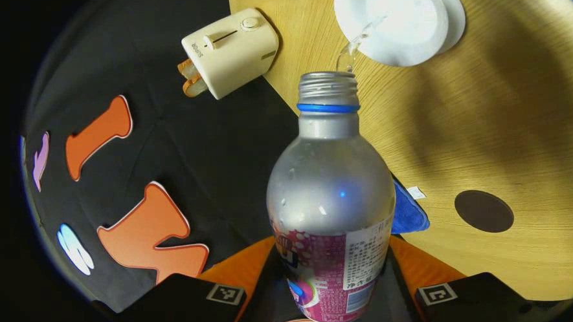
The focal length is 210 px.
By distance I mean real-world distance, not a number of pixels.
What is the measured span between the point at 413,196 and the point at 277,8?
1.485ft

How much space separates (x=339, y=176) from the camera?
0.08m

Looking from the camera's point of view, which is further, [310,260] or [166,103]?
[166,103]

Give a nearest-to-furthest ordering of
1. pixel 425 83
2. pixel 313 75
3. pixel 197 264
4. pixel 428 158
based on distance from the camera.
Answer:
pixel 313 75
pixel 425 83
pixel 428 158
pixel 197 264

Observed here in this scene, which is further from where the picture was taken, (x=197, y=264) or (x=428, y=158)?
(x=197, y=264)

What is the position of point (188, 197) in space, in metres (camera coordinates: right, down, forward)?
(-0.192, 0.079, 0.365)

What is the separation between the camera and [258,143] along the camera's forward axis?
43.1 cm

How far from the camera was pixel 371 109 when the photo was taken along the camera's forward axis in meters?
0.26

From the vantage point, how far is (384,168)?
0.286ft

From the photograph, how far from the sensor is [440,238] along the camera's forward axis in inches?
12.97

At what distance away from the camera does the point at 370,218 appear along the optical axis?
0.08 metres

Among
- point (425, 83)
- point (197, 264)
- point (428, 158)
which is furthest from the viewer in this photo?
point (197, 264)

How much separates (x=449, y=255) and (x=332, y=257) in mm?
503

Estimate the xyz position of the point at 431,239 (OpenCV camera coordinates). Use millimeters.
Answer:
(326, 219, 365)

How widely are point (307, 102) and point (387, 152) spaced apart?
0.863 feet

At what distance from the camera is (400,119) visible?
0.23m

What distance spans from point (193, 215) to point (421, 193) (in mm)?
413

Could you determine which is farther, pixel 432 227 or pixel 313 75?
pixel 432 227

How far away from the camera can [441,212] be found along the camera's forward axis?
0.904 feet

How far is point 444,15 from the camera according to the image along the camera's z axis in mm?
64

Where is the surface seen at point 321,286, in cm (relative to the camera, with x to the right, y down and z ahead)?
(1.4, 7.6, 9.0)

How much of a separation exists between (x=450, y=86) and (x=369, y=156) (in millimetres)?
143

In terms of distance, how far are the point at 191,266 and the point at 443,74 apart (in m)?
0.49
